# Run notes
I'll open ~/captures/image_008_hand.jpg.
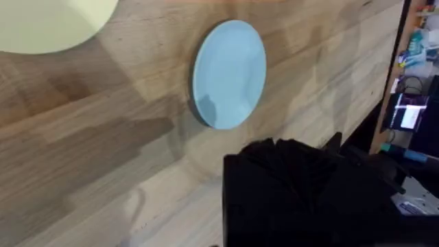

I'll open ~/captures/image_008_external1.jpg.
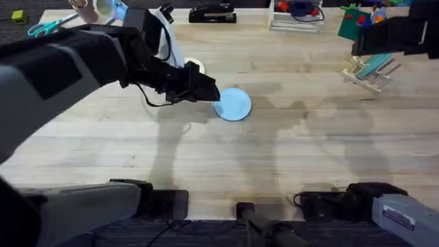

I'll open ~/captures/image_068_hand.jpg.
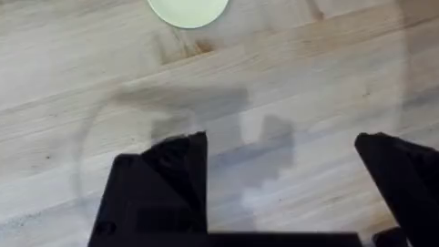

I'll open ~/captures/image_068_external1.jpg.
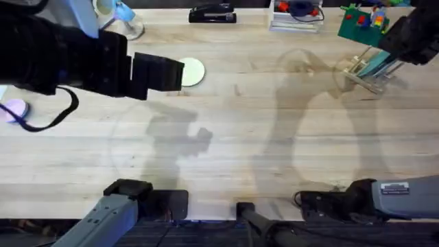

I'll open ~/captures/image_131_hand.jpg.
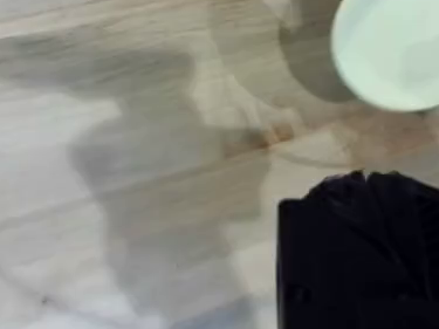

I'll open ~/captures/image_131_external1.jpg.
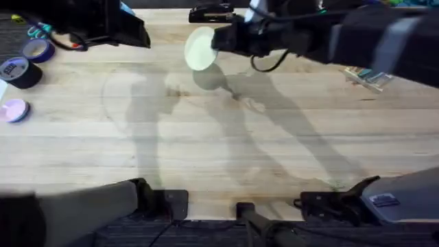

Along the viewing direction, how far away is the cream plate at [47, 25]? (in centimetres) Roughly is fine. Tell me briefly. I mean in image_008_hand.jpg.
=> That's 14 cm.
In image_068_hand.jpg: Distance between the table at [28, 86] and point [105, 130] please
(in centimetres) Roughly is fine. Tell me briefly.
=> Just about 11 cm.
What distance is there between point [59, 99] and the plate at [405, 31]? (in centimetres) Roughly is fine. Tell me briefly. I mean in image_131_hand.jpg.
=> My estimate is 28 cm.
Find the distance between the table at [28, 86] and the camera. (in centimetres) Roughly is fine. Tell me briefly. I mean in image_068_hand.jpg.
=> Its depth is about 42 cm.
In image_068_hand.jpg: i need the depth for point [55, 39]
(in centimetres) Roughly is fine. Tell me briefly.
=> About 42 cm from the camera.
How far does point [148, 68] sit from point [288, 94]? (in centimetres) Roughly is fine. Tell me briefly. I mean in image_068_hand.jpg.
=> Looks like 20 cm.
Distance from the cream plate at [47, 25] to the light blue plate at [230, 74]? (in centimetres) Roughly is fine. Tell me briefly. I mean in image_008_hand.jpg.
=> Estimated: 17 cm.
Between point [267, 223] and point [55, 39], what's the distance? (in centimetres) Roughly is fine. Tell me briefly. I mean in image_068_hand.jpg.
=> 38 cm or so.
